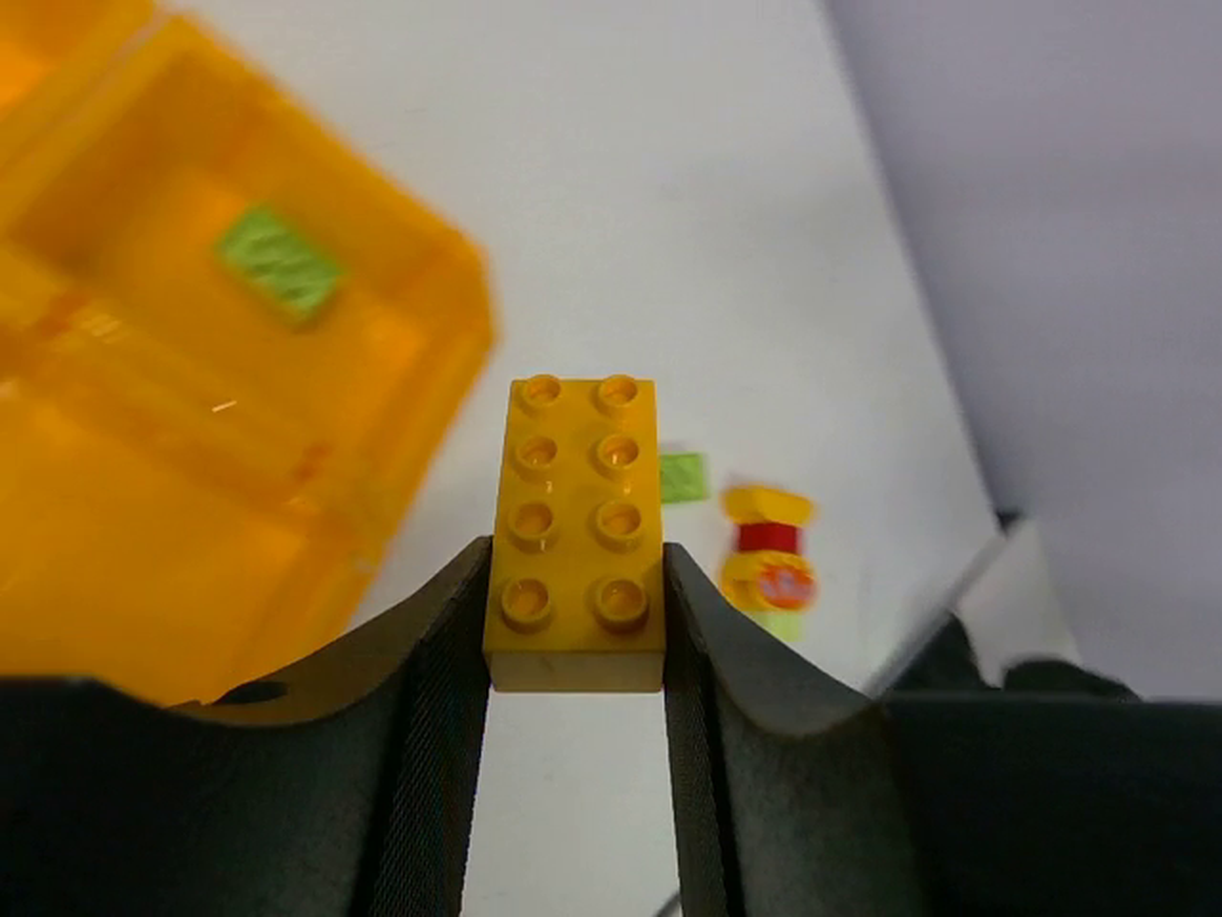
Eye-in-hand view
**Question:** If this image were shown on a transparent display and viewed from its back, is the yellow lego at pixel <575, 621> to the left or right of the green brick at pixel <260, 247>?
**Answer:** Left.

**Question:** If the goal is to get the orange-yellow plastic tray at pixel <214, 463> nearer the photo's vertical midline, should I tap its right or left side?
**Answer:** Left.

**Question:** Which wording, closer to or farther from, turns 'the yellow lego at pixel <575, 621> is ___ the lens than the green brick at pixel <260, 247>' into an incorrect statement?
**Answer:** Farther from.

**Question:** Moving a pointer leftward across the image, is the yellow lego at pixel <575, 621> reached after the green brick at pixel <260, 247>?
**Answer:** No.

